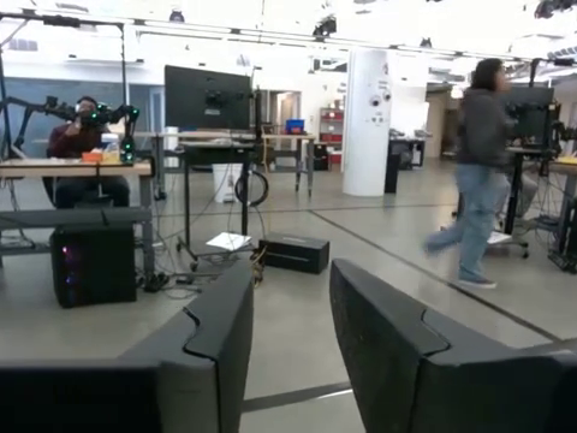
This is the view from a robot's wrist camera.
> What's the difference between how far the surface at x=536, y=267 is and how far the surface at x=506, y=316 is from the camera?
0.92m, approximately.
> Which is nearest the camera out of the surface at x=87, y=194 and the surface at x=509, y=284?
It looks like the surface at x=87, y=194 is nearer.
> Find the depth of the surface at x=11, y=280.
It's about 2.63m away.
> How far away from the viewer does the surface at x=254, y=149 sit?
Maybe 2.95m.
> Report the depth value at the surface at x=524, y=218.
Approximately 4.42m.
